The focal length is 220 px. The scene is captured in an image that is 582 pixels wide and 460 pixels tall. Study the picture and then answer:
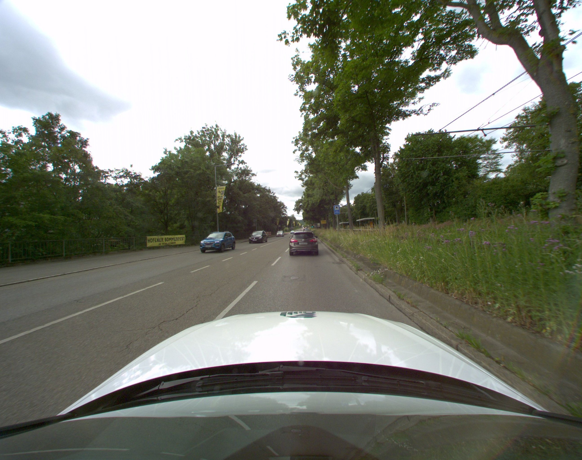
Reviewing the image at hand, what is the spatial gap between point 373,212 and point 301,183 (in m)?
42.9

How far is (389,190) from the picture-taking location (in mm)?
41056

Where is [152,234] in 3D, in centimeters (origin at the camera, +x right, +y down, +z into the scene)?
(-1509, 63, 2306)

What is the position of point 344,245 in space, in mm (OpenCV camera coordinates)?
(2834, 971, 12452)

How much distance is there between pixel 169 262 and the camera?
11.0 m

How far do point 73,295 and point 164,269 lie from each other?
142 inches

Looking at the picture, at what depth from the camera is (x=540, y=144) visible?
373cm

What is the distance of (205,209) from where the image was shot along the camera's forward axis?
28.9 meters

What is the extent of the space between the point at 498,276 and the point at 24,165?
20.6 metres

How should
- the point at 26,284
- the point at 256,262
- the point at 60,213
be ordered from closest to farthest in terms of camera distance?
the point at 26,284, the point at 256,262, the point at 60,213

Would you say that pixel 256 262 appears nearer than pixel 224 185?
Yes

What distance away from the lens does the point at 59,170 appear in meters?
14.7

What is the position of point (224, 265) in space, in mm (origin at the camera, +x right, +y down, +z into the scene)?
(-3181, 1625, 9799)

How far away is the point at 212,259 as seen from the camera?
11.7 meters

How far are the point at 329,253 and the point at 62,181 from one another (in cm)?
1683

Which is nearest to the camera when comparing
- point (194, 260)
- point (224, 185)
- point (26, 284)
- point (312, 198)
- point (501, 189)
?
point (26, 284)

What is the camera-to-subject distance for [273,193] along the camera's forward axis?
67.5 metres

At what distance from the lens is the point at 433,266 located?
13.5 ft

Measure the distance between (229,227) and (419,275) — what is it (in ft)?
115

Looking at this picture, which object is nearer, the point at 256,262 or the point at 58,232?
the point at 256,262

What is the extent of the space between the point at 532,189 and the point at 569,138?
21.0 m

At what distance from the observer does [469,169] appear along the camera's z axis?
2603 centimetres

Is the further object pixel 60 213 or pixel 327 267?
pixel 60 213
